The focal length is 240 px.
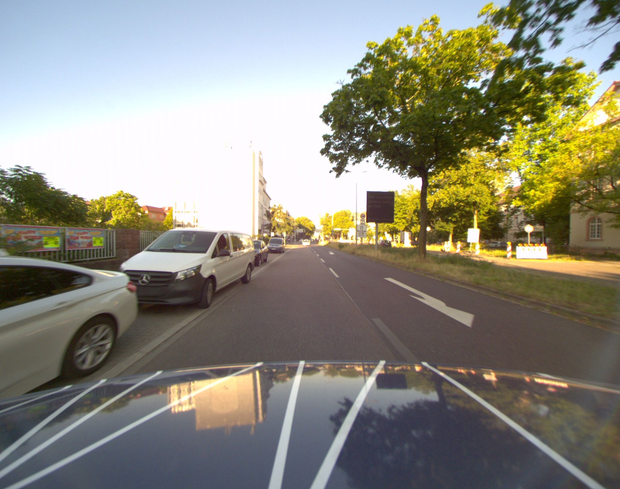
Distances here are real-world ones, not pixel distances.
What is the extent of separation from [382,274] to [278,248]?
17.5 meters

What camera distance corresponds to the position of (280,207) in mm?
62187

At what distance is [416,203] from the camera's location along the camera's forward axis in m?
38.3

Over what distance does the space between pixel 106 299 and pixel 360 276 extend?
8.74 metres

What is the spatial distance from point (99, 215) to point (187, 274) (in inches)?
3106

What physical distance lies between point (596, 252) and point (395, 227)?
3966cm

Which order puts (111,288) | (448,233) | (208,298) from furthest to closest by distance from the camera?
1. (448,233)
2. (208,298)
3. (111,288)

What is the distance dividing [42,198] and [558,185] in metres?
35.8

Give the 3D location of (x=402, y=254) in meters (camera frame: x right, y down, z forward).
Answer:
(5.84, 0.62, 15.18)

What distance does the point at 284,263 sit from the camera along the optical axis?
16.6m

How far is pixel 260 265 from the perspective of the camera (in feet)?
49.2

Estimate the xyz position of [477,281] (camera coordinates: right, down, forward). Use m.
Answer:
(5.15, 1.15, 7.50)

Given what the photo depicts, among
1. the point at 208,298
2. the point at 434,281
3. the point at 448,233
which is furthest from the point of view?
the point at 448,233

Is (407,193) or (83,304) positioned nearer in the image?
(83,304)

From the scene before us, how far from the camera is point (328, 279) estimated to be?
9861mm

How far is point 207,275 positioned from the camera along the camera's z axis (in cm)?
530

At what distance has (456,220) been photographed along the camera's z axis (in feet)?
145

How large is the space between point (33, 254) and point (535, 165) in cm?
4293

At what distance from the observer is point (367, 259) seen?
17.5 metres

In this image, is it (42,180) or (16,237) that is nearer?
(16,237)

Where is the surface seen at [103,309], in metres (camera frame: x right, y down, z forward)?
(-2.58, 0.81, 2.89)

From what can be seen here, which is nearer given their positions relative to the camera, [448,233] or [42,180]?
[42,180]

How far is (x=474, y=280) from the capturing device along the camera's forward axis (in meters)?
7.10
